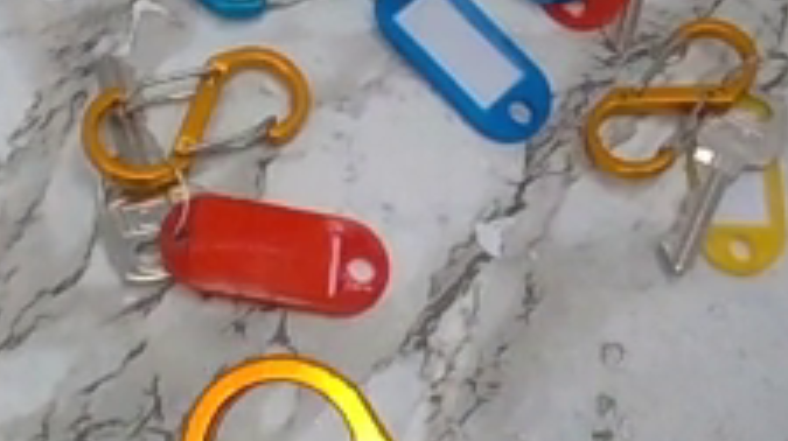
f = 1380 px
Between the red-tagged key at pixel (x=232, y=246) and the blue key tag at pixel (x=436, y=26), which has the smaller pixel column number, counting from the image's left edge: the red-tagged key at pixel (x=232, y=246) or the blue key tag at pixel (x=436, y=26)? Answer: the red-tagged key
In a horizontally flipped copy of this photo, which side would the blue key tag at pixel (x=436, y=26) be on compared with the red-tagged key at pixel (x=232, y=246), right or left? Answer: left
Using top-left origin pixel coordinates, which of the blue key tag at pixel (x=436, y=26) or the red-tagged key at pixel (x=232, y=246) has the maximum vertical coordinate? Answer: the red-tagged key
